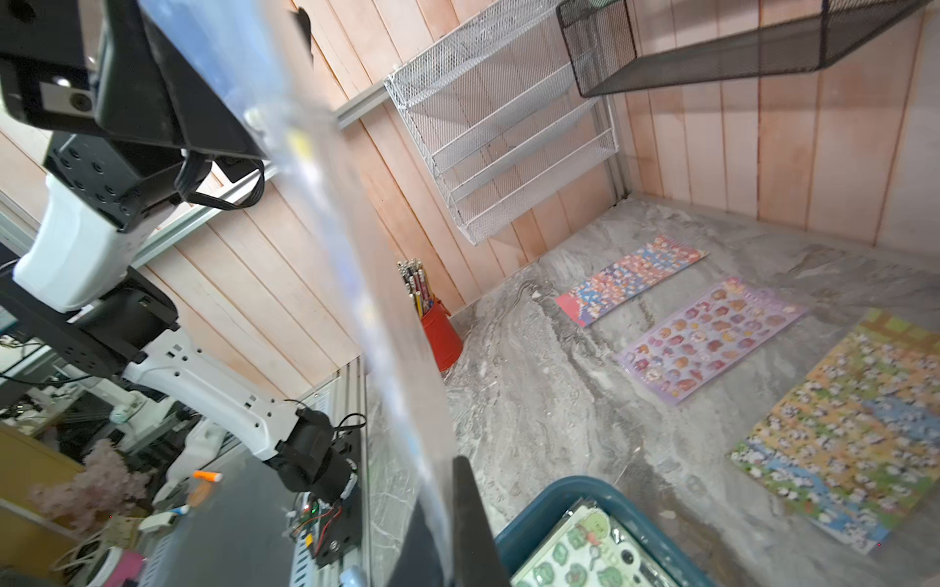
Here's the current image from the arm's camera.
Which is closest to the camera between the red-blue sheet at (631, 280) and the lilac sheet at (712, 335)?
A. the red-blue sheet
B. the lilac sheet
B
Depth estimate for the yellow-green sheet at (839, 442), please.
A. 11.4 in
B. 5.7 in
A
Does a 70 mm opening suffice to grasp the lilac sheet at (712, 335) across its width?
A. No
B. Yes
A
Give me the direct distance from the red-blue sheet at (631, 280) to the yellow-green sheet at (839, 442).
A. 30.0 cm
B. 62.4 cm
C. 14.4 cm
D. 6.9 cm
A
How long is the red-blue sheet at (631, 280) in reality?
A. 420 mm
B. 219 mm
B
